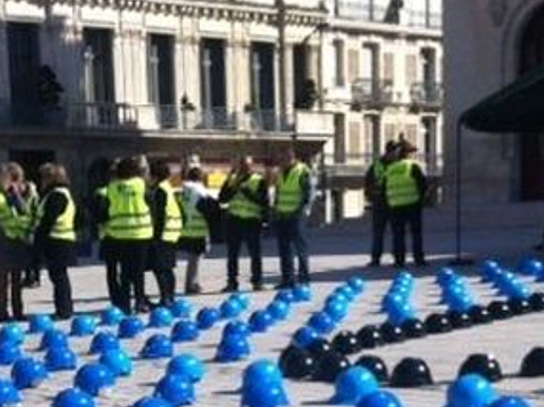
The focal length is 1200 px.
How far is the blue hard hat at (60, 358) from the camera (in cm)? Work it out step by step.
Opposite edges: (44, 358), (77, 358)
True size ≈ 28.5 cm
Apparent size = 77 − 44 = 33 px
Depth = focal length × true size ÷ apparent size = 1200 × 28.5 ÷ 33 = 1036.4 cm
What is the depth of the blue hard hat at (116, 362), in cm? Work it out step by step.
Opposite edges: (105, 350), (131, 374)
True size ≈ 28.7 cm
Apparent size = √((131 − 105)² + (374 − 350)²) = 35 px
Depth = focal length × true size ÷ apparent size = 1200 × 28.7 ÷ 35 = 984.0 cm
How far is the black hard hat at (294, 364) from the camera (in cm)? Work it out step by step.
Opposite edges: (278, 362), (314, 362)
True size ≈ 27.5 cm
Apparent size = 314 − 278 = 36 px
Depth = focal length × true size ÷ apparent size = 1200 × 27.5 ÷ 36 = 916.7 cm
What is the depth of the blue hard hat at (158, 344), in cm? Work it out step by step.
Opposite edges: (139, 352), (173, 352)
True size ≈ 31.1 cm
Apparent size = 173 − 139 = 34 px
Depth = focal length × true size ÷ apparent size = 1200 × 31.1 ÷ 34 = 1097.6 cm
